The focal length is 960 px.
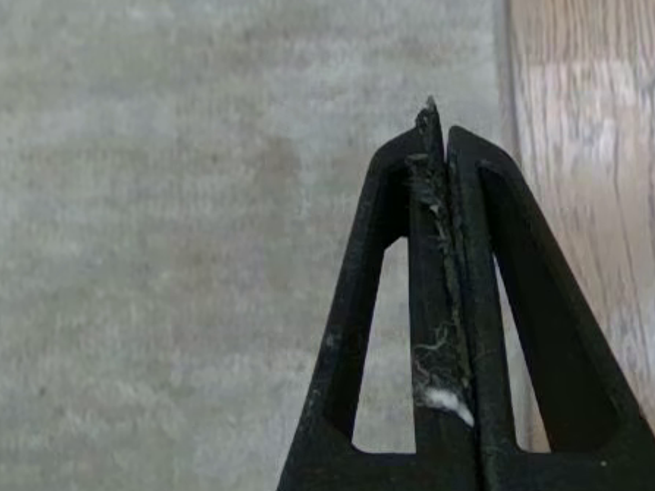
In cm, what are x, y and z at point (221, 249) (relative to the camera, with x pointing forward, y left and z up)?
(68.3, 7.7, -0.3)

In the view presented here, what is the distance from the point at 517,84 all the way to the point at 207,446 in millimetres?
345

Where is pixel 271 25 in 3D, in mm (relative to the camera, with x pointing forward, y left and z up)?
(706, 43, 165)

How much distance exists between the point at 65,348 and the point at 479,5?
0.39 metres

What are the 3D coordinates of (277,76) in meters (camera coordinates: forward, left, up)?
(0.700, 0.038, 0.125)

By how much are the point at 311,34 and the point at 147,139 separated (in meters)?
0.14

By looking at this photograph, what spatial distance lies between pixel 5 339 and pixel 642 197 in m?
0.47

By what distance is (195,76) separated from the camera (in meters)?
0.70

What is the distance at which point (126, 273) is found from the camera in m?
0.69

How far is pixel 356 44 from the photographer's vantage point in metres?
0.70

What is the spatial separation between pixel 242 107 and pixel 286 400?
216 millimetres

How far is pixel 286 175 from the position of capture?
688 millimetres

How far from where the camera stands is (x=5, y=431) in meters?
0.68

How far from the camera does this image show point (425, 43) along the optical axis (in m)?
0.70

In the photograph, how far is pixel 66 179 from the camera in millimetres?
699

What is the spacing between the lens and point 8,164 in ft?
2.31

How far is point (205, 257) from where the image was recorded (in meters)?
0.68
